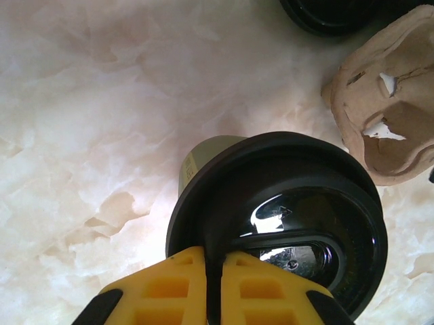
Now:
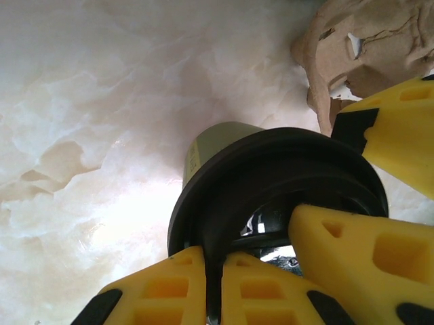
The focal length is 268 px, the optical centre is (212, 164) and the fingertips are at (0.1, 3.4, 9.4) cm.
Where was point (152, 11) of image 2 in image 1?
[190, 77]
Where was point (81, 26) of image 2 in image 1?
[132, 96]
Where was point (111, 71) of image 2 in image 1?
[157, 130]
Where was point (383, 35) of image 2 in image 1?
[418, 72]
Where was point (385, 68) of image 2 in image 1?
[424, 103]
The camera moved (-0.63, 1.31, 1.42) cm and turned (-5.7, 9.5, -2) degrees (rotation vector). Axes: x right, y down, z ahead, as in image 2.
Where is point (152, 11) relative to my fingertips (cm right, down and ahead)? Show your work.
Match in image 1: (190, 77)
Lens distortion: small
Corrected for the turn = (190, 77) rotated by (5.7, -9.5, 2) degrees = (146, 42)
Disparity in y = 42 - 11 = 31 px
Pixels from centre = 42 - 164 = -122 px
Depth = (focal length * move down - pixels from centre * move ahead) / disparity = (268 * 1.31 - (-122) * 1.42) / 31 = (351.08 - (-173.24)) / 31 = 524.32 / 31 = 16.9 cm
Right of the camera: about -3.8 cm
Down from the camera: about -9.8 cm
Offset = (right, down, depth) - fingertips = (-3.8, -9.8, 16.9) - (0.1, 3.4, 9.4) = (-3.9, -13.2, 7.5) cm
Between the fingers? no
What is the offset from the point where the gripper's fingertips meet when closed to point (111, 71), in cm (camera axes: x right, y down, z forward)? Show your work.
Match in image 1: (157, 130)
Lens distortion: small
Corrected for the turn = (157, 130) rotated by (5.7, -9.5, 2) degrees = (109, 97)
Disparity in y = 97 - 71 = 26 px
Pixels from centre = 97 - 164 = -67 px
Depth = (focal length * move down - pixels from centre * move ahead) / disparity = (268 * 1.31 - (-67) * 1.42) / 26 = (351.08 - (-95.14)) / 26 = 446.22 / 26 = 17.2 cm
Right of the camera = (x - centre x) * depth / focal length = (111 - 212) * 17.2 / 268 = -6.5 cm
Down from the camera = (y - centre y) * depth / focal length = (71 - 164) * 17.2 / 268 = -6.0 cm
Offset = (right, down, depth) - fingertips = (-6.5, -6.0, 17.2) - (0.1, 3.4, 9.4) = (-6.6, -9.4, 7.8) cm
Between the fingers? no
